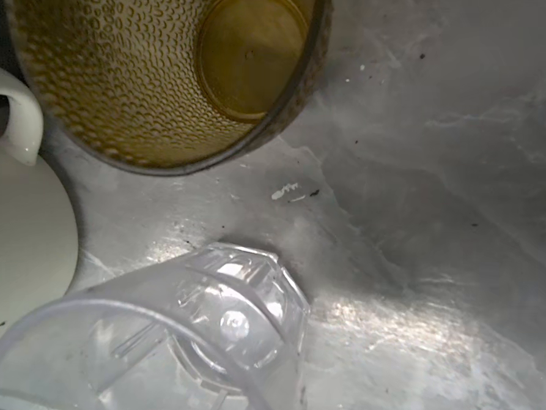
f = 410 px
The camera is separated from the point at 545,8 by 0.139 m.
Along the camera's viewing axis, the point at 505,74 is 0.144 m out.
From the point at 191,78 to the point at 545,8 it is 0.123 m.
